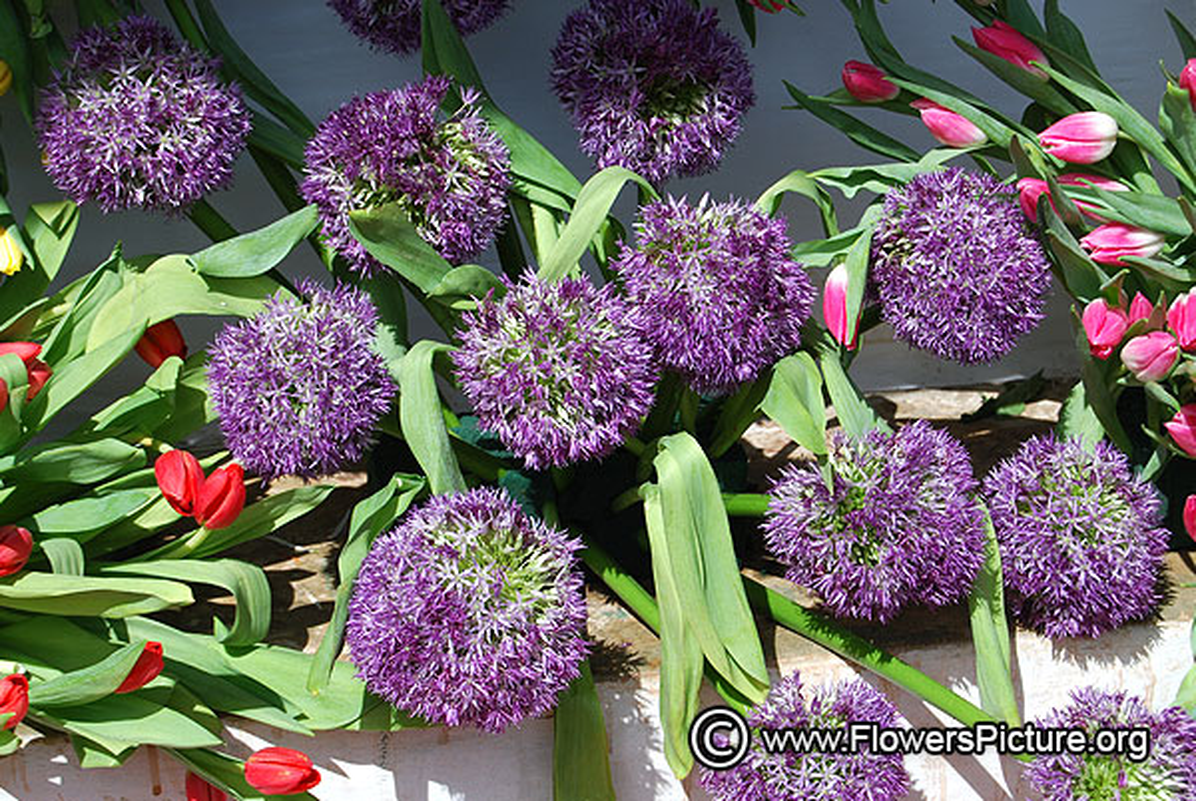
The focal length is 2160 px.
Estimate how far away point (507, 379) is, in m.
1.33
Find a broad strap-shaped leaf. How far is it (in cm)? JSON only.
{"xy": [672, 646], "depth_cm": 136.1}
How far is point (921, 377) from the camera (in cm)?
199.5
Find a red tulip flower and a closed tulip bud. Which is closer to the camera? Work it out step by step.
Red tulip flower: pixel (282, 772), depth ≈ 131.2 cm
Closed tulip bud: pixel (1081, 138), depth ≈ 155.8 cm
Comparison: 131.2 < 155.8
Answer: red tulip flower
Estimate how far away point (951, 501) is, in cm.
139.8
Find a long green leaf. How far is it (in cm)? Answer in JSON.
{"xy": [708, 564], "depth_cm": 139.0}
